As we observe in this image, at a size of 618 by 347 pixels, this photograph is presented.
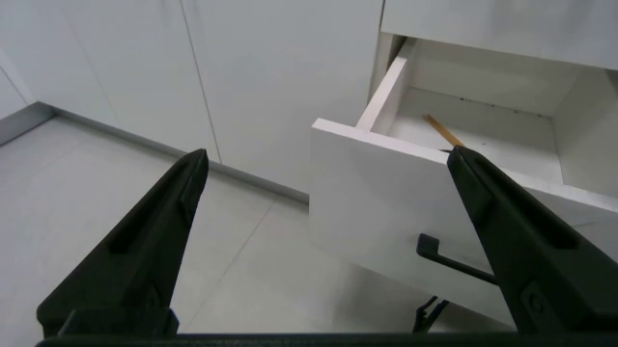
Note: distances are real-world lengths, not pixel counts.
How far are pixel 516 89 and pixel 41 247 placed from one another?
1156 millimetres

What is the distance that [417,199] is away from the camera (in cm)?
32.1

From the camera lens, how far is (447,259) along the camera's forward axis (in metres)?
0.34

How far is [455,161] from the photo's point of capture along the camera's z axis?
0.430 ft

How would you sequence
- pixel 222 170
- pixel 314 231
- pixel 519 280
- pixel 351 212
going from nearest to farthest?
pixel 519 280 < pixel 351 212 < pixel 314 231 < pixel 222 170

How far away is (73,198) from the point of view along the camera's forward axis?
35.36 inches

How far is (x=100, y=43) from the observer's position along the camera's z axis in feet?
2.46

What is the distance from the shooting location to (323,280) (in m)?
0.74

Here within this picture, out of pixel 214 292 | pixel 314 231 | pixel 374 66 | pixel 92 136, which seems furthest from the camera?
pixel 92 136

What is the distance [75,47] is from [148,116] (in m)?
0.24

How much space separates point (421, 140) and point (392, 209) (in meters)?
0.28

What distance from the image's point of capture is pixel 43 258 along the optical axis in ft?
2.53

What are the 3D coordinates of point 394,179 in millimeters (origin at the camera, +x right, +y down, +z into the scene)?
(86, -1, 317)

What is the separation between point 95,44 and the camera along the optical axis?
0.76m

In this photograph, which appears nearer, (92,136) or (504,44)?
(504,44)

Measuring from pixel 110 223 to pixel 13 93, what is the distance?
620mm

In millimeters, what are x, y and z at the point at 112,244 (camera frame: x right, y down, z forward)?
(-52, 17, 82)

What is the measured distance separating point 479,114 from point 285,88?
0.39 metres

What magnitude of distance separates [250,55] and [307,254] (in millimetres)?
477

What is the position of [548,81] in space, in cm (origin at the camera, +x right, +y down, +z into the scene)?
(44.2, -18.4, 57.4)

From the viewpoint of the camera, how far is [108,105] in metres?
0.90

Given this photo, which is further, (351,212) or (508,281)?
(351,212)

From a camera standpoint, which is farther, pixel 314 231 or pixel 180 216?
pixel 314 231
